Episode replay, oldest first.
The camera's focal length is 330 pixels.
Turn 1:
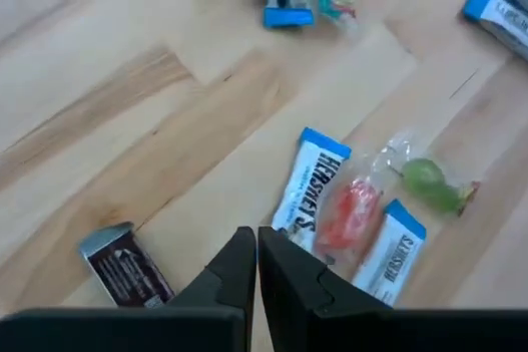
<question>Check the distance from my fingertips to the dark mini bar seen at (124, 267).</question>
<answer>9.8 centimeters</answer>
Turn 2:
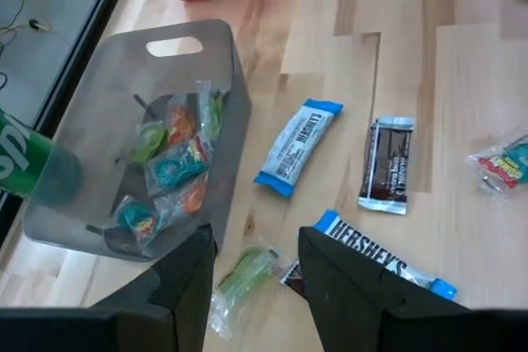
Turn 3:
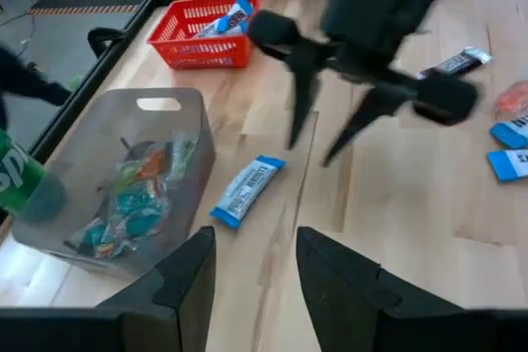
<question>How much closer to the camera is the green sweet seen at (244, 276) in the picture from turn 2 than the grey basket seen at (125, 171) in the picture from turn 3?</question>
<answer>14.4 centimeters</answer>
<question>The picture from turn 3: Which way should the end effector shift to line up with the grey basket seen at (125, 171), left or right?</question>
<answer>left</answer>
